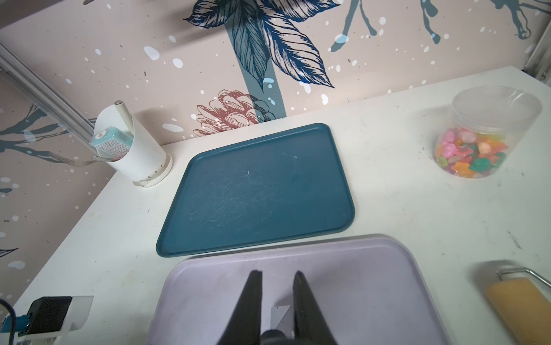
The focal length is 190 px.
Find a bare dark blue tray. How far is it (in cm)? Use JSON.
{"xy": [259, 191], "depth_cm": 40.2}
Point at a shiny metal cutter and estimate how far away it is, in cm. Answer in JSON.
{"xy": [279, 316], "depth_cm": 6.6}
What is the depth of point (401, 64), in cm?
46.6
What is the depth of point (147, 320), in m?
0.31
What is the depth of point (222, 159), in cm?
50.6
